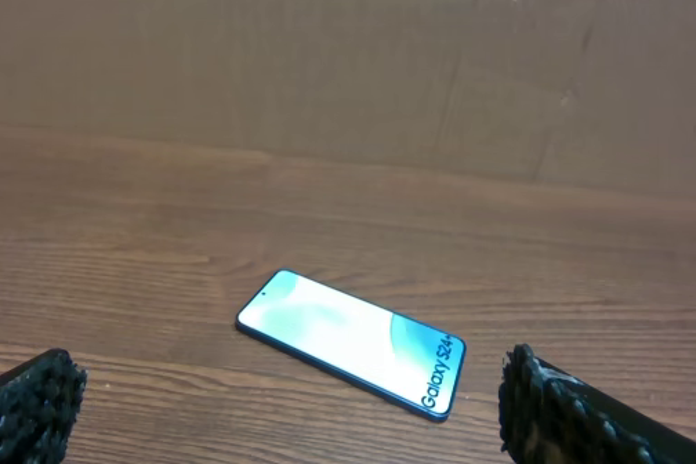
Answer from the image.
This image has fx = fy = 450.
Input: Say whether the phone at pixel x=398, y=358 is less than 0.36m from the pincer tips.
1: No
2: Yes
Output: 2
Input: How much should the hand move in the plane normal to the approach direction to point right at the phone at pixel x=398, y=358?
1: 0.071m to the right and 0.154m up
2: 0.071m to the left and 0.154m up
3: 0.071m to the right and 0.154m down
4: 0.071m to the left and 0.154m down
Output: 3
